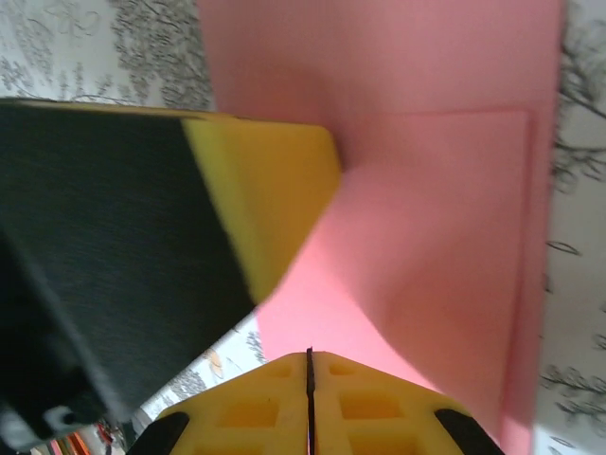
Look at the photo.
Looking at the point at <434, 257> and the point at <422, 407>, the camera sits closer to the point at <422, 407>.
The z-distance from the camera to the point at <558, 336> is 7.3 cm.
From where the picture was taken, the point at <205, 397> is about 6.7 cm away.
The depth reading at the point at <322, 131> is 8.5 cm.
